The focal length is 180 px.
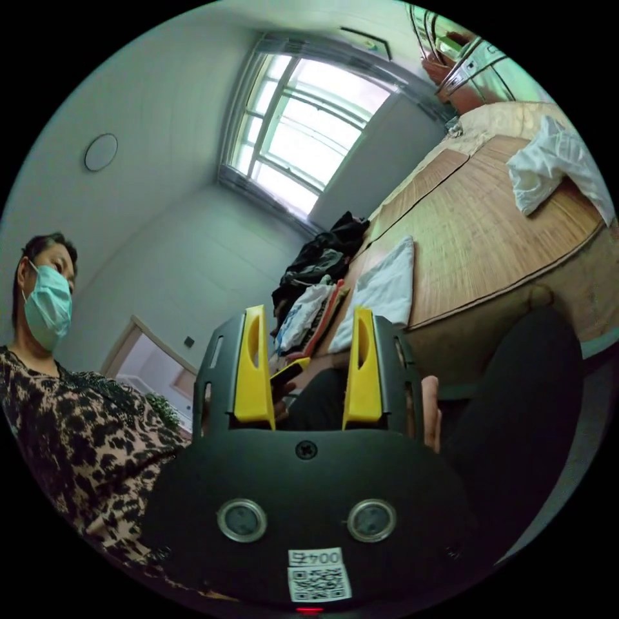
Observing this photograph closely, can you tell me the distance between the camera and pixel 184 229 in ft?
7.082

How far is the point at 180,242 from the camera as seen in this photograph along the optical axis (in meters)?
2.089

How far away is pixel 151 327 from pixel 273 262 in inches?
76.21

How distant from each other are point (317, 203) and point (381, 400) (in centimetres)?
300.4

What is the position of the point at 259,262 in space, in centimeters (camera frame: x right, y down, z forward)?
(-78.9, -78.7, 255.6)

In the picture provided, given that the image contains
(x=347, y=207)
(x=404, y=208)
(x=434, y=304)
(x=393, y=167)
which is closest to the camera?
(x=434, y=304)

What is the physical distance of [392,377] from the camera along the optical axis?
0.072 metres

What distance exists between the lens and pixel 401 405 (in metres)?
0.061

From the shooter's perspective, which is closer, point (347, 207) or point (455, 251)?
point (455, 251)

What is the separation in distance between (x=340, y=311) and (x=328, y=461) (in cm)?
78.3

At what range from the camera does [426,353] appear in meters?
0.305

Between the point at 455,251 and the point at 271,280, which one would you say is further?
the point at 271,280

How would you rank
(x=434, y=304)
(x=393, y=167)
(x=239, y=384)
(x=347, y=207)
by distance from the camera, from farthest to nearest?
(x=347, y=207), (x=393, y=167), (x=434, y=304), (x=239, y=384)

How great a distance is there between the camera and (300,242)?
299.9cm

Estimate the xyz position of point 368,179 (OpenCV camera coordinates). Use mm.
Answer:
(724, -1739, 1873)

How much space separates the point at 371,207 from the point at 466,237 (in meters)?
2.312

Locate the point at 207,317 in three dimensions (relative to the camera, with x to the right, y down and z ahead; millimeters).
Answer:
(-1305, 34, 2016)

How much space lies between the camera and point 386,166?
5.375 ft

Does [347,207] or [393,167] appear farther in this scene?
[347,207]

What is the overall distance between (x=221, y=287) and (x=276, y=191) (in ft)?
6.478

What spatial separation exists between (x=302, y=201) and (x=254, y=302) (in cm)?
189.4

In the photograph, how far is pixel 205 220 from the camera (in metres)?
2.361

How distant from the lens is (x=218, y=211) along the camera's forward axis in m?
2.503
